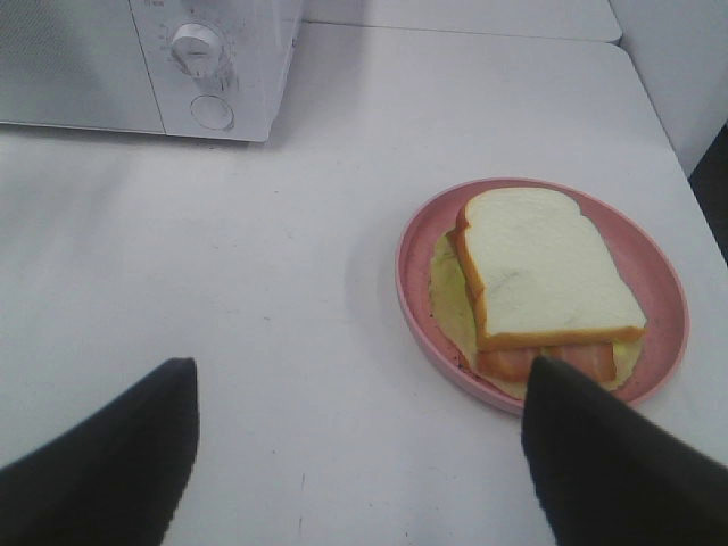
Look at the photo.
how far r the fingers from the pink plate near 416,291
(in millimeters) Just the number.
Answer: 305
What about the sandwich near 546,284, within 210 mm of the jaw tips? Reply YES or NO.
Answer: NO.
